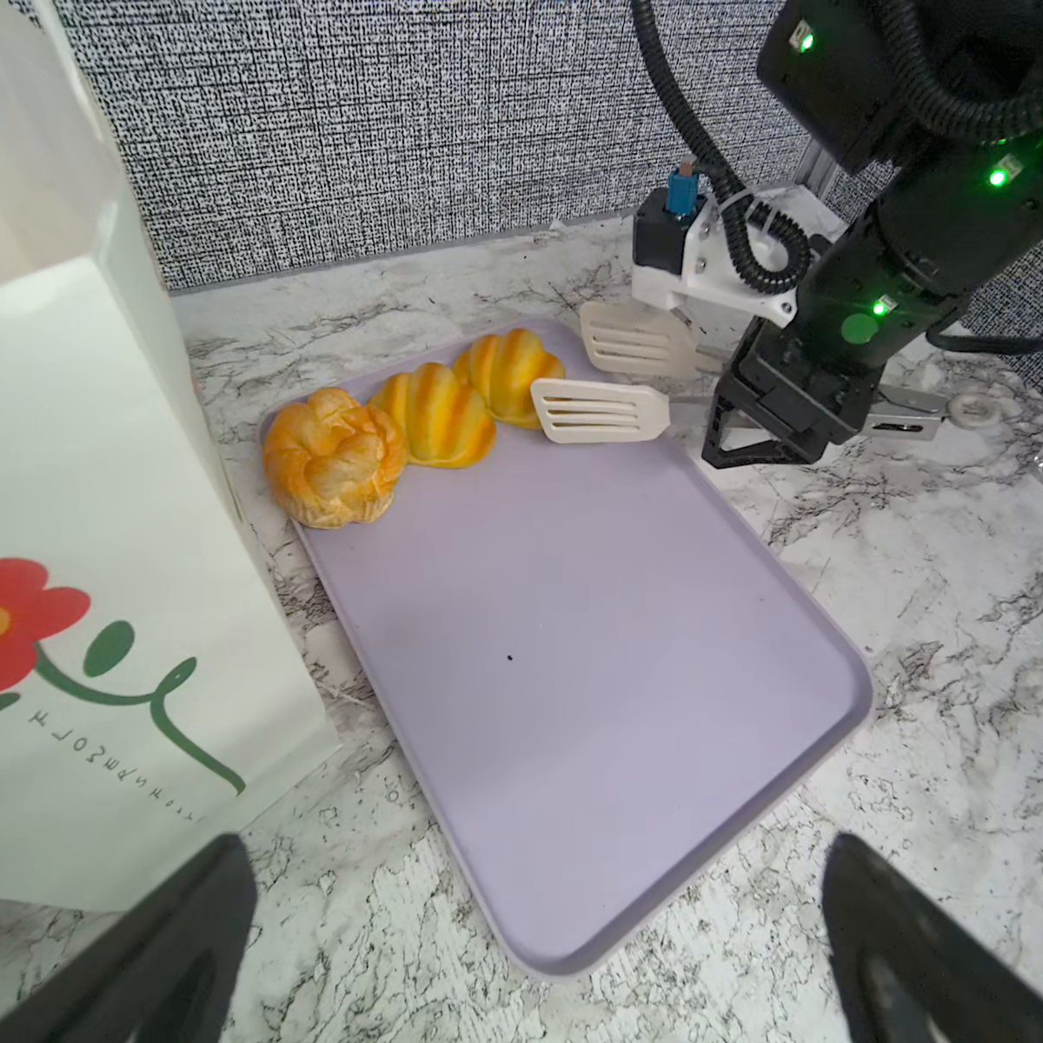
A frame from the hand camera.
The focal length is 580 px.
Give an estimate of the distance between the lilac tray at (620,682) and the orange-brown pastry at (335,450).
21.4 cm.
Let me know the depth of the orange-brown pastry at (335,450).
35.3 cm.
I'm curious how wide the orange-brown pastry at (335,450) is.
8.3 cm.
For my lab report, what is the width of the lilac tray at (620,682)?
26.7 cm.
